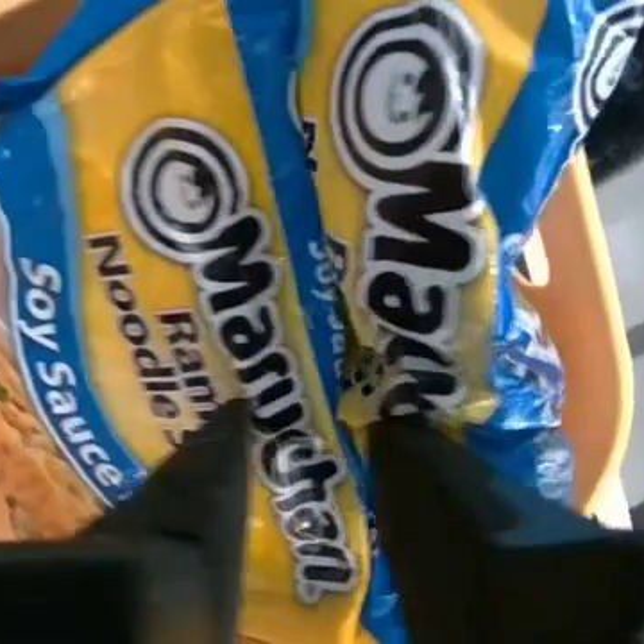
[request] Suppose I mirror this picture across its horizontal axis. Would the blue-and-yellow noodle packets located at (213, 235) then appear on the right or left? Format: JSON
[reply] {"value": "left"}
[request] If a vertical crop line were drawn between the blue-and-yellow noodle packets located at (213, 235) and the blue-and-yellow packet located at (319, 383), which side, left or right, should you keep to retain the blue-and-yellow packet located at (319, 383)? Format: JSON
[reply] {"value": "right"}
